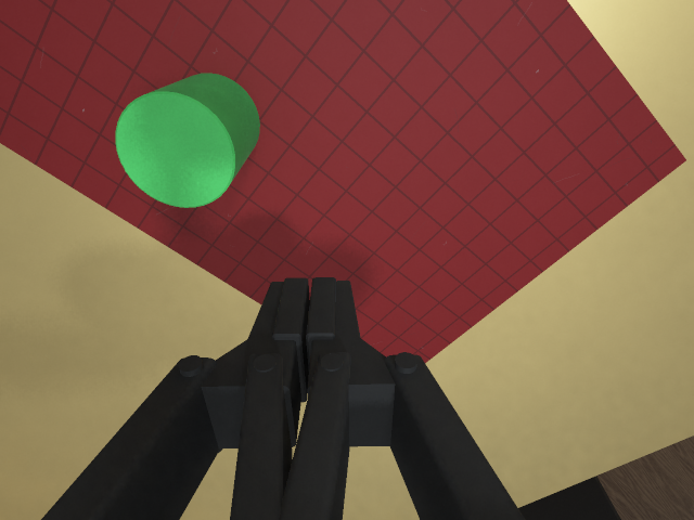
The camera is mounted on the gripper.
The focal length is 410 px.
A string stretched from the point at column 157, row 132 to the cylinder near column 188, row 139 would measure 1.1 cm.
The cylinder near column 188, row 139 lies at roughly 15.5 cm from the camera.
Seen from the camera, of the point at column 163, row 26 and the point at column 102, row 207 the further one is the point at column 102, row 207.
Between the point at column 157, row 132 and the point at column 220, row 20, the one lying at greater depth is the point at column 220, row 20.
